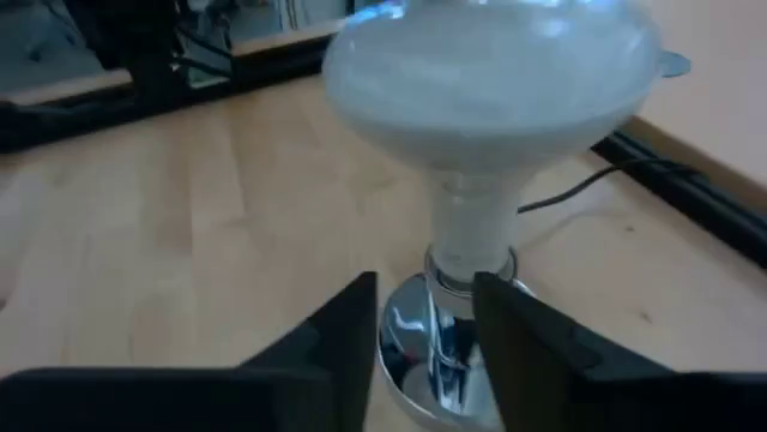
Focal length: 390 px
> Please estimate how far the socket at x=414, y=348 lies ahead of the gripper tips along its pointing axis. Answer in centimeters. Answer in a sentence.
The along-axis distance from the fingertips to the socket at x=414, y=348 works out to 7.3 centimeters.
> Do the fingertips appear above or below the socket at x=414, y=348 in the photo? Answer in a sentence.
The fingertips appear above the socket at x=414, y=348 in the photo.
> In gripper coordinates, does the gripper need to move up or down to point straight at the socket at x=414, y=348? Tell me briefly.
It's down in the gripper's frame.
